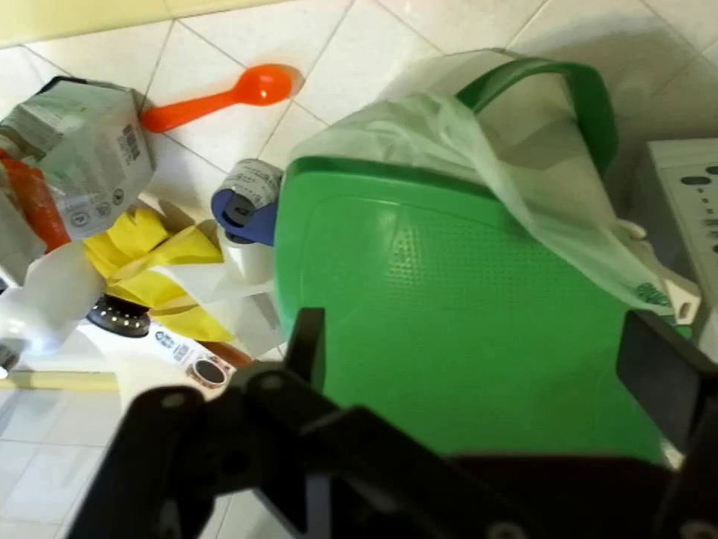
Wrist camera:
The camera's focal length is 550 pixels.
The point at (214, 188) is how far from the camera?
54.7 cm
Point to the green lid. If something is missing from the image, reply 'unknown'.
(438, 300)
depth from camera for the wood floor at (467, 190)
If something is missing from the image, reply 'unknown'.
unknown
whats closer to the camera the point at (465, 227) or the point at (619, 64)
the point at (465, 227)
